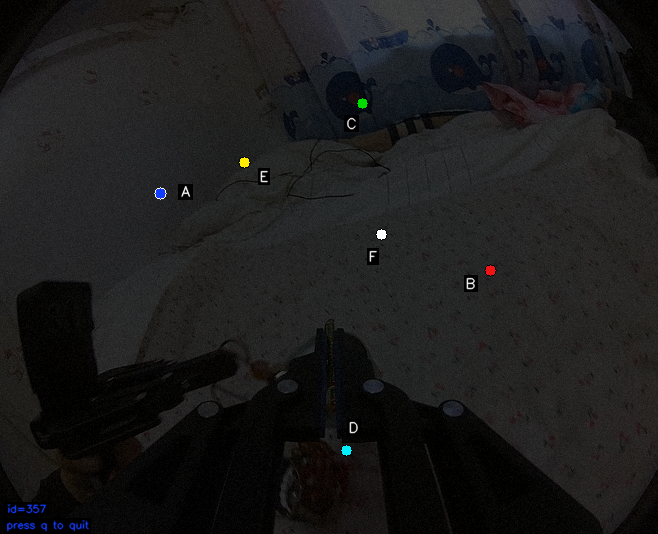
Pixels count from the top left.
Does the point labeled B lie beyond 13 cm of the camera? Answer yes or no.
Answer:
yes
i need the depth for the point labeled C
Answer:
88.4 cm
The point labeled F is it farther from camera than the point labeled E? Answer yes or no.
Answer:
no
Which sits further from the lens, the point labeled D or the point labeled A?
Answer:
the point labeled A
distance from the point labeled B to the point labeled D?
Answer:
27.8 cm
